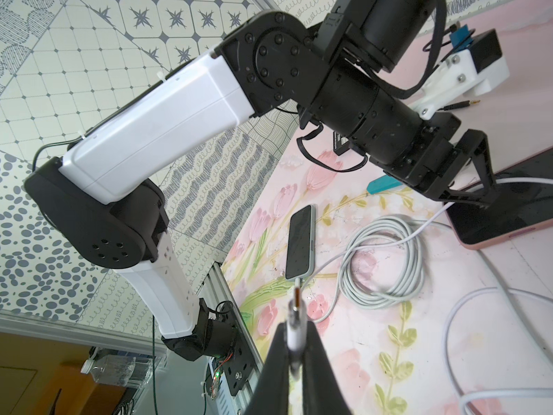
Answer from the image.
Now find how far the spot at 24,294 is from the spot at 96,291. Answer in mm. Roughly is fine.
=> 139 millimetres
Now find how far the spot at 278,211 is from the spot at 96,86. Answer in mm. Roughly is fine.
=> 523 millimetres
Now find how far the spot at 314,122 is from the spot at 520,291. Answer in mm. Roughly is fine.
=> 251 millimetres
Can you tell me whether the spot at 523,130 or the spot at 96,291 is closer to the camera?
=> the spot at 523,130
From this vantage point, how far off is the spot at 314,122 (mm)? Roughly is fine.
=> 230 millimetres
In this picture, how far from the camera is the spot at 24,294 (mm)? Roughly is fine.
=> 627 millimetres
Which object has the greater depth, the spot at 520,291 or the spot at 278,211?
=> the spot at 278,211
